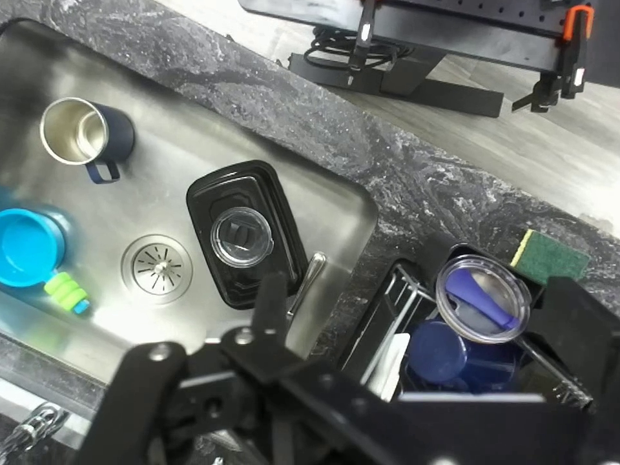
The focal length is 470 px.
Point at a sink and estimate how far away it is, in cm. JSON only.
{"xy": [155, 200], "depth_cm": 74.7}
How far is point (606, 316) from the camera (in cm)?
13.0
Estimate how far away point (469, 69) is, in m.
1.429
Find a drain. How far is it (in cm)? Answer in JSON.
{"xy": [156, 268], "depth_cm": 76.4}
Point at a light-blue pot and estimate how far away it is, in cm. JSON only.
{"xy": [20, 248], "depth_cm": 75.5}
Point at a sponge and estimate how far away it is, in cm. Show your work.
Position in the image: (553, 256)
Opposite edges: (515, 246), (580, 278)
Apparent size = sqrt((580 - 515)^2 + (278 - 246)^2) = 72 px
Real size ≈ 8.9 cm
Depth = focal length * real size / apparent size = 470 * 8.9 / 72 = 58.1 cm
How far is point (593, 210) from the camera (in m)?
1.511
